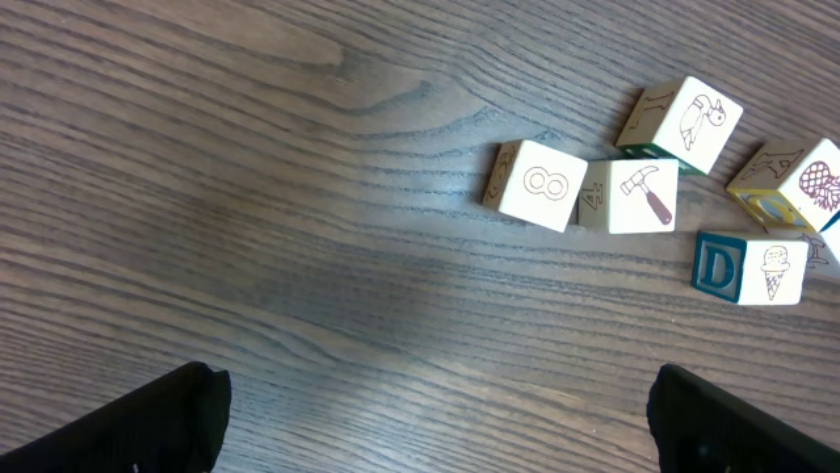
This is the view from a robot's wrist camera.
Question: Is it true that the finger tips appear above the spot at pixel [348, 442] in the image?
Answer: Yep.

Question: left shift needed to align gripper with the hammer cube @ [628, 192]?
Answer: Nope

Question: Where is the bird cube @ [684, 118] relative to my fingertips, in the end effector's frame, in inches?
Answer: Move 4.2 inches to the right, 1.6 inches up and 4.1 inches forward.

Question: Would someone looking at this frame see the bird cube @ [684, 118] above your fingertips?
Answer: Yep.

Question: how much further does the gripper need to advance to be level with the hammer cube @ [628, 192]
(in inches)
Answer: 3.7 inches in the pointing direction.

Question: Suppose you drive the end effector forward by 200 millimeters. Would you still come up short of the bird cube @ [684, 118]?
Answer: Nope

